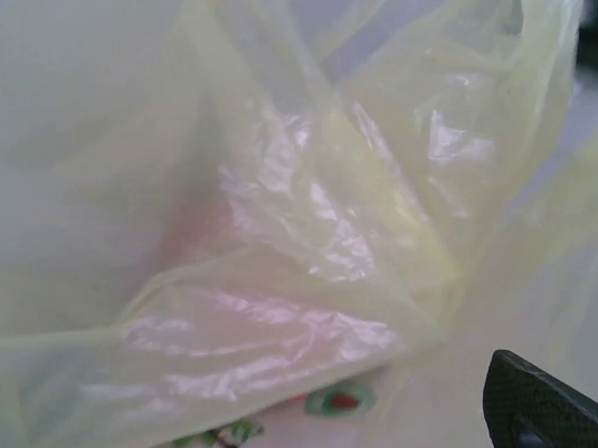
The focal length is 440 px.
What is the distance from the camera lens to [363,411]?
0.952 feet

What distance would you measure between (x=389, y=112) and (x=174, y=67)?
0.555 ft

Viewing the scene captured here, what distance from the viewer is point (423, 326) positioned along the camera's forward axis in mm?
274

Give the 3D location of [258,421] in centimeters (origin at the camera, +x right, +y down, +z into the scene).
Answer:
(-2.4, 11.6, 25.4)

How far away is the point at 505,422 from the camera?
8.7 centimetres

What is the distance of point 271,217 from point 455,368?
19.3 cm

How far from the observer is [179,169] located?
0.279 meters

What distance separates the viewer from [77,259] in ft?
0.792

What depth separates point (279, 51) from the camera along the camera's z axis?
34.9 cm

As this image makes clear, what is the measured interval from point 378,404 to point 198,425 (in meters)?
0.136

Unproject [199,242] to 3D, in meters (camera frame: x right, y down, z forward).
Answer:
(-0.061, 0.012, 0.266)

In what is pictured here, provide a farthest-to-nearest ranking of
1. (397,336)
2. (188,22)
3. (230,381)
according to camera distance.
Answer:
(188,22) → (397,336) → (230,381)

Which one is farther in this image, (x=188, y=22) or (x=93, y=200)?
(x=188, y=22)

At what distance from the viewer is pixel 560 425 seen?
70mm

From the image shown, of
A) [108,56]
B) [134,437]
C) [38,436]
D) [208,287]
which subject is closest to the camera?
[38,436]

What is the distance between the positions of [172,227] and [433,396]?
22.1 cm

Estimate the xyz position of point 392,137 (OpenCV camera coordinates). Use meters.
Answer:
(0.074, -0.068, 0.346)

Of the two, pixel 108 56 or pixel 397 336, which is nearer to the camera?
pixel 397 336

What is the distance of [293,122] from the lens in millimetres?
311

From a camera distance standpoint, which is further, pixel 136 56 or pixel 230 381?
pixel 136 56

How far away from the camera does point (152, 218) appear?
266 millimetres

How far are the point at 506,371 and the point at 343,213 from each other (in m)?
0.202

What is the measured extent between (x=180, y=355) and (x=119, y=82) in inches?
7.53
